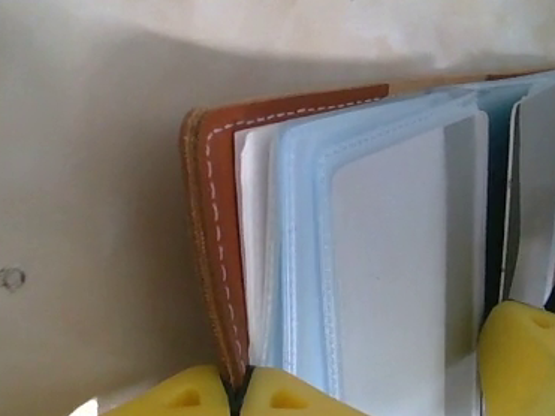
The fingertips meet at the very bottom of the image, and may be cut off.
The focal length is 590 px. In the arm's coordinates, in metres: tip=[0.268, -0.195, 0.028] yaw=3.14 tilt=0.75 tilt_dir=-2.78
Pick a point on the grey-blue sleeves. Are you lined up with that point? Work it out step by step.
Grey-blue sleeves: pixel (392, 243)
Where the gripper would land, going straight down: (177, 364)
Error right in the picture ≈ 0.040 m
Error up in the picture ≈ 0.018 m
Picture right, in the arm's axes = (cos(yaw), sin(yaw)) = (cos(3.14), sin(3.14)) = (-1.000, 0.002)
Picture up, in the arm's axes = (-sin(yaw), cos(yaw)) = (-0.002, -1.000)
Move = error right * picture right + error up * picture up = 0.040 * (-1.000, 0.002) + 0.018 * (-0.002, -1.000) = (-0.040, -0.018) m
Target = tip + move = (0.268, -0.195) + (-0.040, -0.018) = (0.228, -0.213) m
Distance to move = sqrt((-0.040)^2 + (-0.018)^2) = 0.044 m
Lined up (within 0.02 m)? 0.044 >= 0.02, so no
